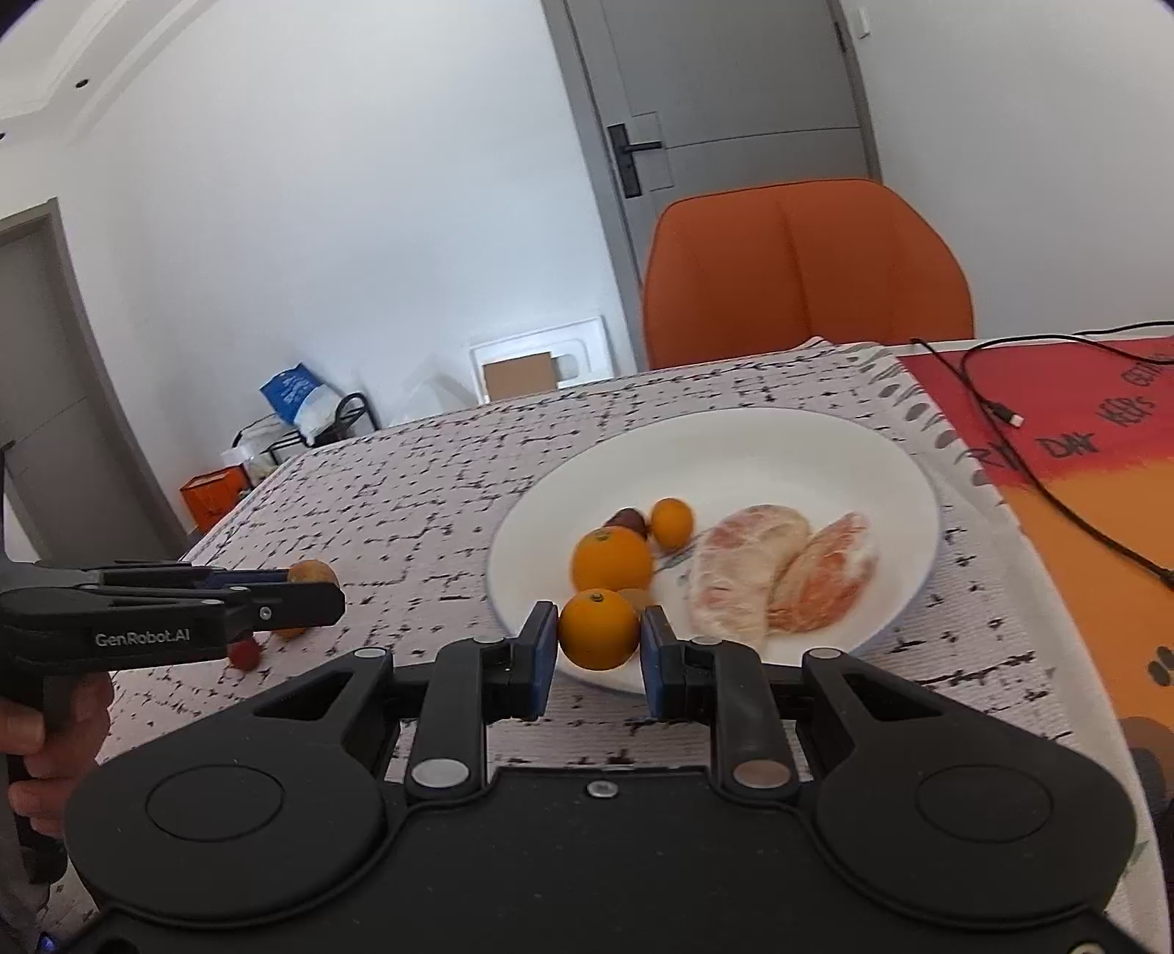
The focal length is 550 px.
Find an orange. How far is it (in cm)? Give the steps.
Pixel: (596, 621)
Opposite edges: (598, 588), (598, 670)
Apparent size = 670 − 588 = 82 px
Real size ≈ 1.9 cm
Depth = focal length × real size ÷ apparent size = 550 × 1.9 ÷ 82 = 12.7 cm
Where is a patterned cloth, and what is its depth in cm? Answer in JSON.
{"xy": [405, 508], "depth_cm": 39.6}
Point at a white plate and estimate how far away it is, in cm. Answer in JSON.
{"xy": [821, 465], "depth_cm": 27.2}
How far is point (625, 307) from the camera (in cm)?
163.1
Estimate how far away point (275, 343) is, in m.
1.828
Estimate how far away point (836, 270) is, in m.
0.673
